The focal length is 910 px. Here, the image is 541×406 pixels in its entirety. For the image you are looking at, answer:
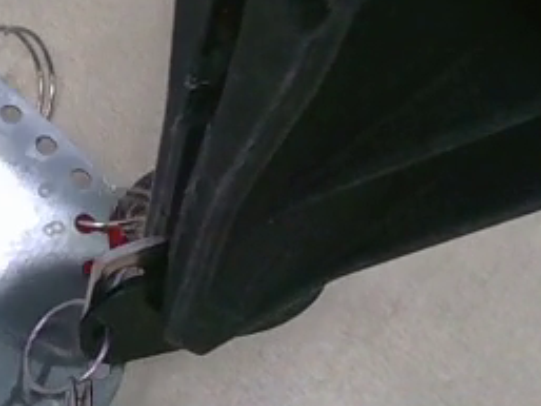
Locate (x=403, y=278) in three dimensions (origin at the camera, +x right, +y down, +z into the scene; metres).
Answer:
(0.030, 0.018, 0.219)

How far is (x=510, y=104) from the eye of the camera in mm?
122

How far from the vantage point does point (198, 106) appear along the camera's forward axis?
0.421 ft

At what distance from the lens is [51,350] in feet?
0.552

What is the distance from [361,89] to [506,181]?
0.102ft

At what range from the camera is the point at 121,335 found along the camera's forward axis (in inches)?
6.15

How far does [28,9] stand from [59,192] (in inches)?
1.89

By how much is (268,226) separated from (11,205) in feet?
0.217

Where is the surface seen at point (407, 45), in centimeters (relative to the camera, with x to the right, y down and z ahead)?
(1.6, -1.9, 11.7)

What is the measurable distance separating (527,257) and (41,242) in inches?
4.90

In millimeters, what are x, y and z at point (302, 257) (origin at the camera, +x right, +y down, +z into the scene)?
(4, 9, 143)

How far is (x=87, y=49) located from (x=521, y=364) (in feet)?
0.414

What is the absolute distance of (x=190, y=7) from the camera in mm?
124

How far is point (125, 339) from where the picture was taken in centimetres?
15.7

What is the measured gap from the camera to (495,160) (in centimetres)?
13.7

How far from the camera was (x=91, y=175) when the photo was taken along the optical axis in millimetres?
183

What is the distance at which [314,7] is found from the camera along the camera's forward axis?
3.84 inches
